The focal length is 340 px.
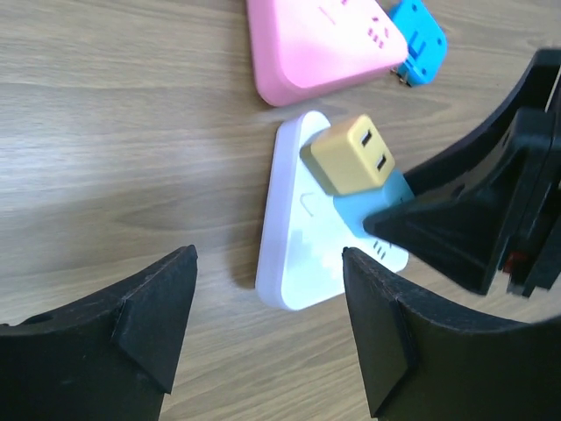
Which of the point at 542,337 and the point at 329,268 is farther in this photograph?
the point at 329,268

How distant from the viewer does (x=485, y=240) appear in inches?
6.77

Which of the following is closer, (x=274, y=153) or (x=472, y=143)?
(x=472, y=143)

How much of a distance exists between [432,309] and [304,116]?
170 mm

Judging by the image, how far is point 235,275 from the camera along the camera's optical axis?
0.815ft

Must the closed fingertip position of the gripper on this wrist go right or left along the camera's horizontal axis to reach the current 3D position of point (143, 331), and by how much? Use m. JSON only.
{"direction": "left", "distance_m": 0.032}

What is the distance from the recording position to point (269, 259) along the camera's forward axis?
0.722 ft

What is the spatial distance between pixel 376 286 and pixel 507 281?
1.341ft

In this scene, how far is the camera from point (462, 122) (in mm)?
358

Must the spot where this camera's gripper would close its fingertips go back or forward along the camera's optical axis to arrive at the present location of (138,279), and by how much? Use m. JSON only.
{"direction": "back", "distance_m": 0.045}

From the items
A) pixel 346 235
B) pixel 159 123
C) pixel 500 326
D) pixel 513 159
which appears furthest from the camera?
pixel 346 235

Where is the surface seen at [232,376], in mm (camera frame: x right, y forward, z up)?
(-37, 252, -119)

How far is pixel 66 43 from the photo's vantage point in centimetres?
19.1

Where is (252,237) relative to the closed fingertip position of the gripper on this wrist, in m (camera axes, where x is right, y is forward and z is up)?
(-0.016, 0.103, 0.000)

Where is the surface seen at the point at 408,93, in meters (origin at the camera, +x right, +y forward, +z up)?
(0.117, 0.318, 0.114)

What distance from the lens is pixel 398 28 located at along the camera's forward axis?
0.29 metres

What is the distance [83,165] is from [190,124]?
0.07 metres

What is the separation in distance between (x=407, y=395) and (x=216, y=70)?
0.22 m

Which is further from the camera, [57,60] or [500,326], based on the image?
[57,60]

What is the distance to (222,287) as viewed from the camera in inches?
9.61

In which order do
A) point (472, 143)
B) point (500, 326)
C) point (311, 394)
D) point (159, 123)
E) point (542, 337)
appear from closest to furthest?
point (542, 337) < point (500, 326) < point (472, 143) < point (159, 123) < point (311, 394)

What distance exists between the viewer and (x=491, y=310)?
0.41 meters

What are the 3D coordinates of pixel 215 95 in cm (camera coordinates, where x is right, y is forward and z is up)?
(-4.6, 23.2, 8.2)

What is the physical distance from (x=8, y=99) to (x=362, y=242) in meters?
0.23

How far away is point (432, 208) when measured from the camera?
0.18 meters

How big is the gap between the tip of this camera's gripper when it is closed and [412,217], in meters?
0.09

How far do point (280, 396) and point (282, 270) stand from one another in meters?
0.13
